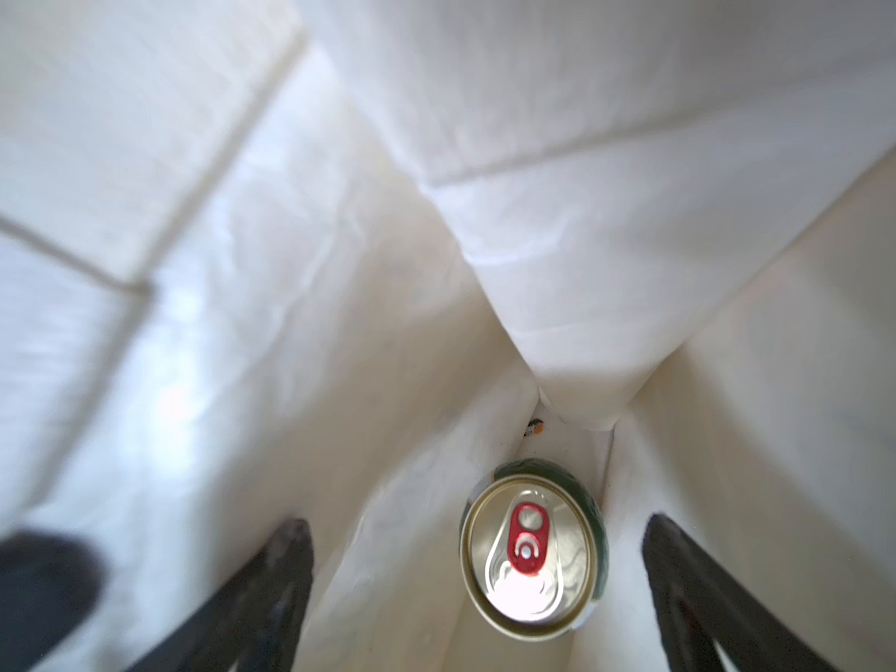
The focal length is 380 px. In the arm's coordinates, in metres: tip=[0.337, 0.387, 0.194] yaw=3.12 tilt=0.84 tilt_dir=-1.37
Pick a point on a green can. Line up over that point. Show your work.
Green can: pixel (536, 573)
Going straight down, the gripper lands at: (515, 513)
Gap right in the image ≈ 0.007 m
Gap up in the image ≈ -0.020 m
Image right, in the arm's axes = (cos(yaw), sin(yaw)) = (cos(3.12), sin(3.12)) = (-1.000, 0.022)
Image up, in the arm's axes = (-sin(yaw), cos(yaw)) = (-0.022, -1.000)
Move = gap right × image right + gap up × image up = 0.007 × (-1.000, 0.022) + (-0.020) × (-0.022, -1.000) = (-0.007, 0.020) m
Goal = tip + move = (0.337, 0.387) + (-0.007, 0.020) = (0.330, 0.407) m
Length of the move = √((-0.007)² + 0.020²) = 0.021 m
Already lined up (within 0.02 m)? 0.021 ≥ 0.02, so no
